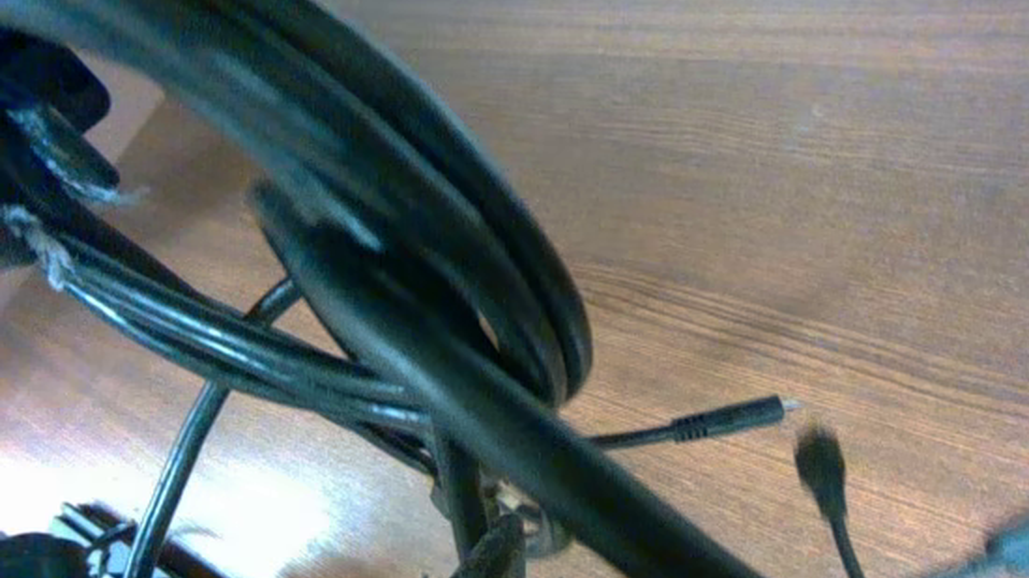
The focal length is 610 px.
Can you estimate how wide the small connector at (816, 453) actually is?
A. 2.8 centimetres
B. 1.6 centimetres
A
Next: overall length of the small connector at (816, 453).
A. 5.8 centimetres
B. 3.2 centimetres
A
